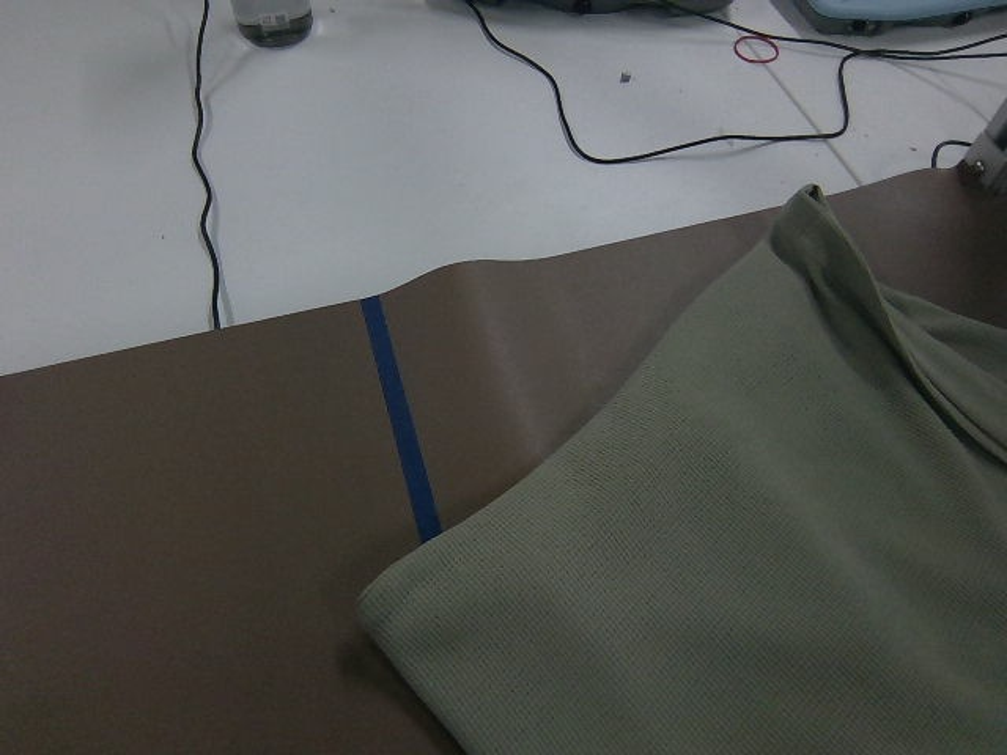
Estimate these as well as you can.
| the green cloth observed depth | 32 cm |
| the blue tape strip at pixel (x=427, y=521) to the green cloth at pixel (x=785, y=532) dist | 16 cm |
